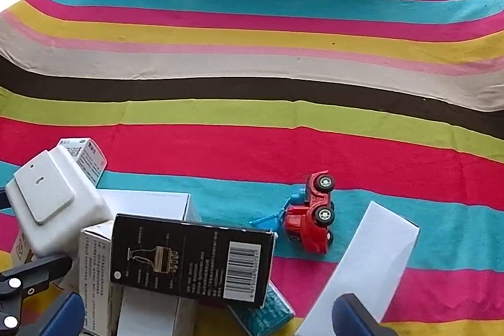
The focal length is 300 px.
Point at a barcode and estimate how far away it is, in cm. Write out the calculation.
Pixel: (242, 272)
Endpoints: (238, 300), (245, 243)
Size in pixels = √((245 - 238)² + (300 - 243)²) = 57 px
Physical size ≈ 2.7 cm
Depth = focal length × physical size / size in pixels = 300 × 2.7 / 57 = 14.2 cm
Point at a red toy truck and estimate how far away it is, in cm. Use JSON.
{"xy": [312, 214], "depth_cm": 18.6}
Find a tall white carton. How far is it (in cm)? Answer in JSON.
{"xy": [360, 283], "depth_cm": 12.7}
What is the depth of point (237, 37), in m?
0.382
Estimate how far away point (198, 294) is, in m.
0.140
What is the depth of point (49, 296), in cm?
22.0
